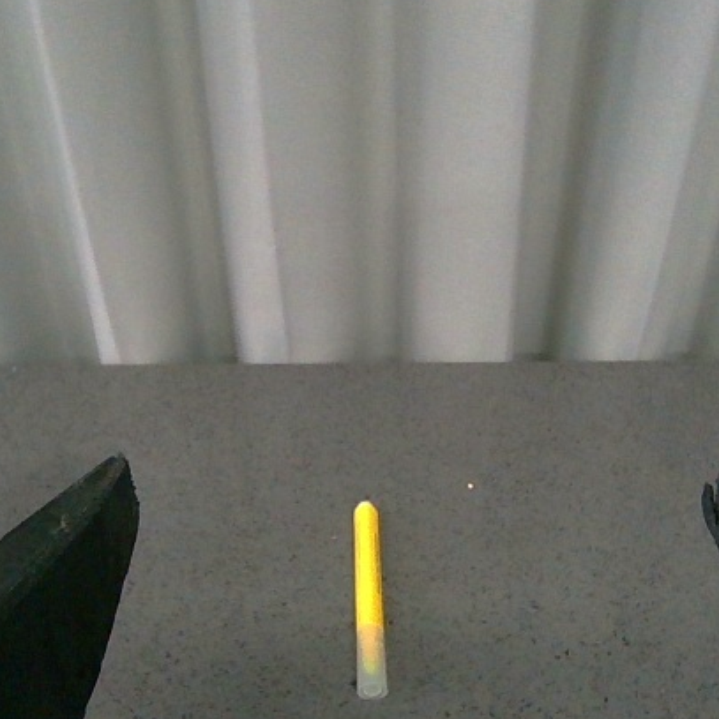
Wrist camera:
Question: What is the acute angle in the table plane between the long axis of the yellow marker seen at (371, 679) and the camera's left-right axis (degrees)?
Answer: 90

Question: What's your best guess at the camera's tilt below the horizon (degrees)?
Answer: 32

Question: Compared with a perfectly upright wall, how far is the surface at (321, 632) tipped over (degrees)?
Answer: 90

